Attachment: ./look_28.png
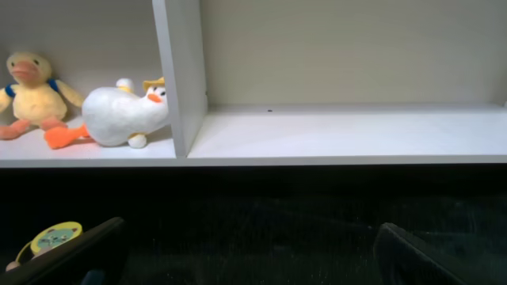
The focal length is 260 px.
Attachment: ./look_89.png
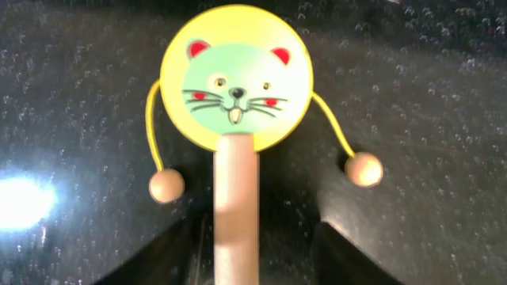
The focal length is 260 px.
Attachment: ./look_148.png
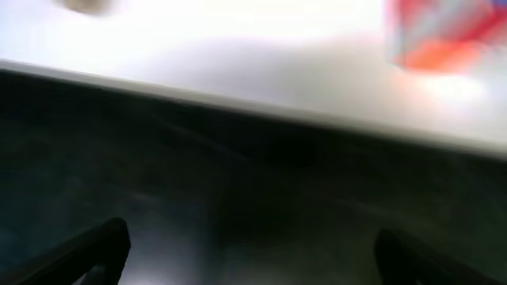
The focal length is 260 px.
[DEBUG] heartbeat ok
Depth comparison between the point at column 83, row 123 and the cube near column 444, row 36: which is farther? the point at column 83, row 123
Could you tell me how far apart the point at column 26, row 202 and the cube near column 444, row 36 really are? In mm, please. about 320 millimeters
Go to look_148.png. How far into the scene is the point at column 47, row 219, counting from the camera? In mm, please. about 192 millimeters
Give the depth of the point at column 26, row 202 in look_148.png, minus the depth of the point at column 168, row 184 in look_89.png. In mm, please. 109 millimeters
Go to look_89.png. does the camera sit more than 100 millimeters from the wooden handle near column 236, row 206 no
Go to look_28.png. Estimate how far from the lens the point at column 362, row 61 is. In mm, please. about 441 millimeters
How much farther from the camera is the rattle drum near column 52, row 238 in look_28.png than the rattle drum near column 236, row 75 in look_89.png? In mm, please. 233 millimeters
